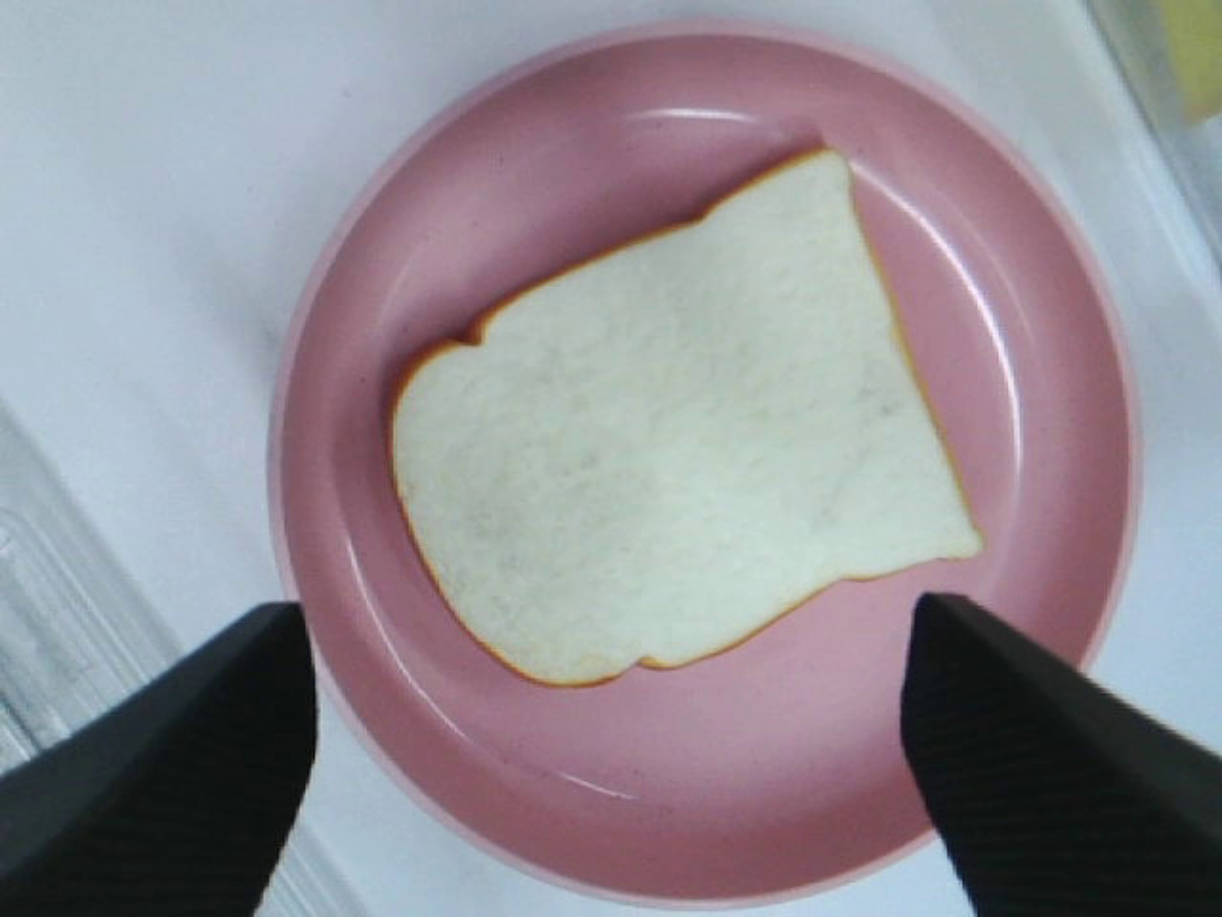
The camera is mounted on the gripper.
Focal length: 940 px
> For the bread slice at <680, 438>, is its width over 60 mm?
Yep.
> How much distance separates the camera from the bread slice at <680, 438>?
9 in.
